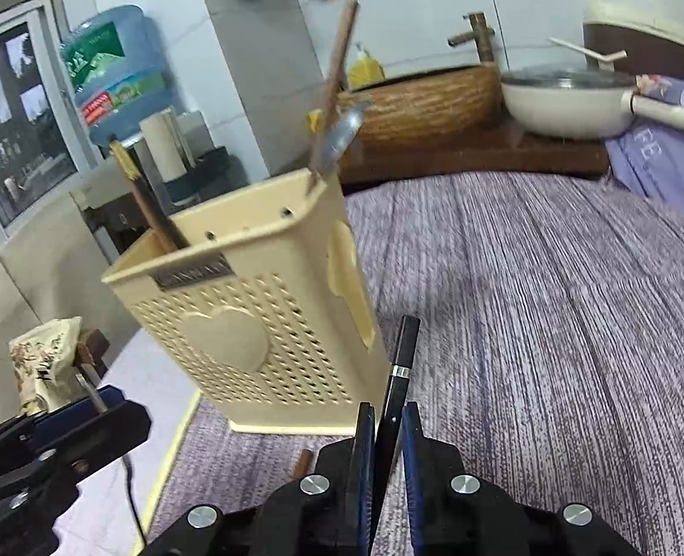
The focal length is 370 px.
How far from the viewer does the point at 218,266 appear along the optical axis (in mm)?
160

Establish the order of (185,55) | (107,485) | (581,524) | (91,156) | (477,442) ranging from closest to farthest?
(581,524)
(477,442)
(107,485)
(185,55)
(91,156)

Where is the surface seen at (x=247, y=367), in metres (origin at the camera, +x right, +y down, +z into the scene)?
(-0.056, 0.050, 0.205)

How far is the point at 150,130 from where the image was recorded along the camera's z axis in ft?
2.36

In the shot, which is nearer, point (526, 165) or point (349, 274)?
point (349, 274)

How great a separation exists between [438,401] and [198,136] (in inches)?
37.94

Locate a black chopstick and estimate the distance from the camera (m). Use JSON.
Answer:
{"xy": [401, 357], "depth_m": 0.135}

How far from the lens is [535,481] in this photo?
156mm

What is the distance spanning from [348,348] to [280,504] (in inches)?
4.68

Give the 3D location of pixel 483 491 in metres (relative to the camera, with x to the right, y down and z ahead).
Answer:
(0.031, 0.048, 0.068)

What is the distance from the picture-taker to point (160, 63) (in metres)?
0.82

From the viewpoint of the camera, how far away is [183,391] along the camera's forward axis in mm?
326

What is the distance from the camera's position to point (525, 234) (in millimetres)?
348

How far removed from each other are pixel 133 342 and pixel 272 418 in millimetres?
316

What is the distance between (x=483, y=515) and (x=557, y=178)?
0.50 metres

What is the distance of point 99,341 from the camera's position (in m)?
0.51

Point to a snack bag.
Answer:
[43,363]

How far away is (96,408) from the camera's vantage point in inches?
5.33

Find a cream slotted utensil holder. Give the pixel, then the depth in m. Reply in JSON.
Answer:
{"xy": [261, 321], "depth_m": 0.176}

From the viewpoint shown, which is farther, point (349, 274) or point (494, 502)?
point (349, 274)
